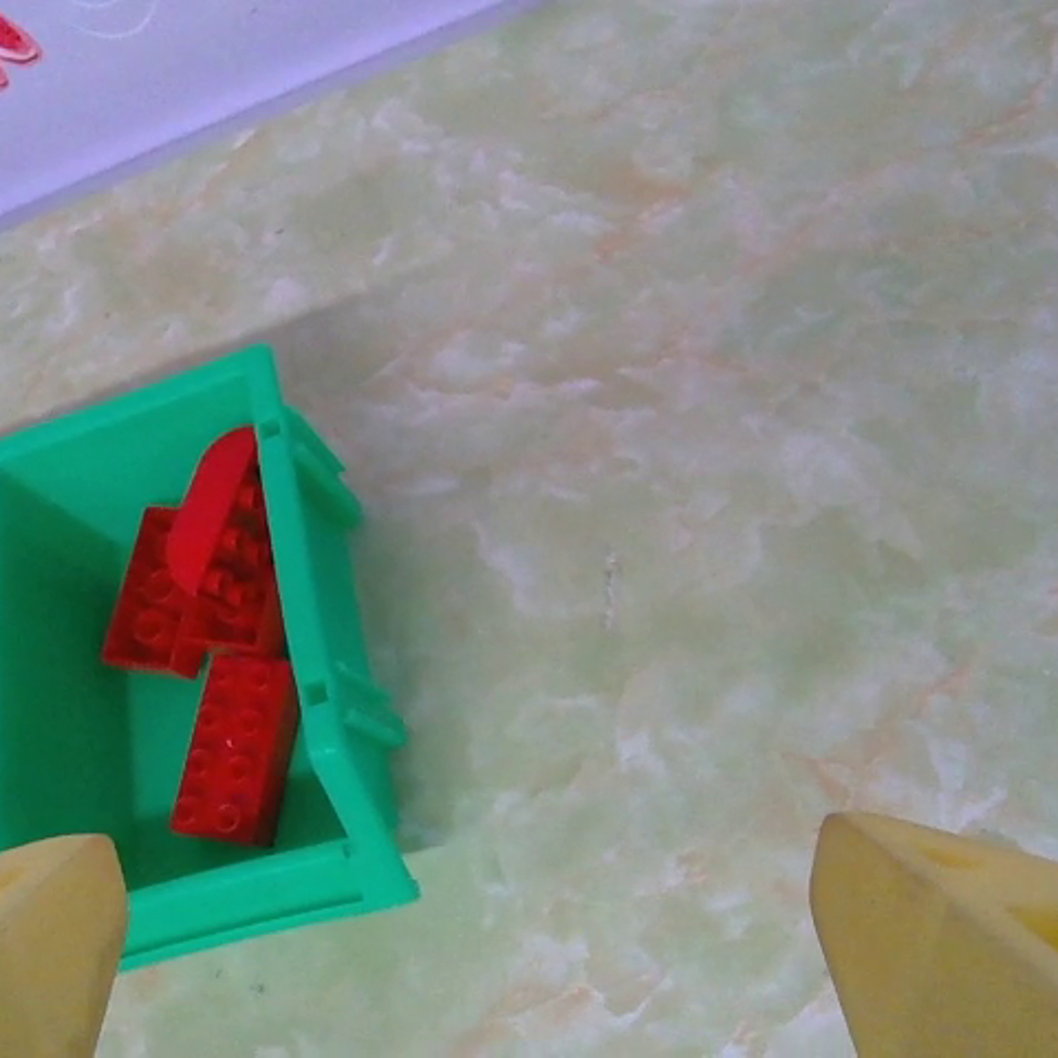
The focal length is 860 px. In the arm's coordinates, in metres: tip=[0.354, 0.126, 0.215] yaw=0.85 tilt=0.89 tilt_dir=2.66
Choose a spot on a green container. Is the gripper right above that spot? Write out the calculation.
Green container: at (73, 739)
Where the gripper would land: (643, 892)
Offset right in the picture ≈ -0.188 m
Offset up in the picture ≈ 0.053 m
Picture right, in the arm's axes = (cos(yaw), sin(yaw)) = (cos(0.85), sin(0.85)) = (0.660, 0.751)
Picture up, in the arm's axes = (-sin(yaw), cos(yaw)) = (-0.751, 0.660)
Move = offset right × picture right + offset up × picture up = -0.188 × (0.660, 0.751) + 0.053 × (-0.751, 0.660) = (-0.164, -0.106) m
New position = tip + move = (0.354, 0.126) + (-0.164, -0.106) = (0.190, 0.020) m
Distance to move = √((-0.164)² + (-0.106)²) = 0.195 m
Lined up (within 0.02 m)? 0.195 ≥ 0.02, so no
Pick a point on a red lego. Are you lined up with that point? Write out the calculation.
Red lego: at (250, 715)
Where the gripper would land: (643, 892)
Offset right in the picture ≈ -0.128 m
Offset up in the picture ≈ 0.061 m
Picture right, in the arm's axes = (cos(yaw), sin(yaw)) = (cos(0.85), sin(0.85)) = (0.660, 0.751)
Picture up, in the arm's axes = (-sin(yaw), cos(yaw)) = (-0.751, 0.660)
Move = offset right × picture right + offset up × picture up = -0.128 × (0.660, 0.751) + 0.061 × (-0.751, 0.660) = (-0.130, -0.056) m
New position = tip + move = (0.354, 0.126) + (-0.130, -0.056) = (0.224, 0.070) m
Distance to move = √((-0.130)² + (-0.056)²) = 0.142 m
Lined up (within 0.02 m)? 0.142 ≥ 0.02, so no
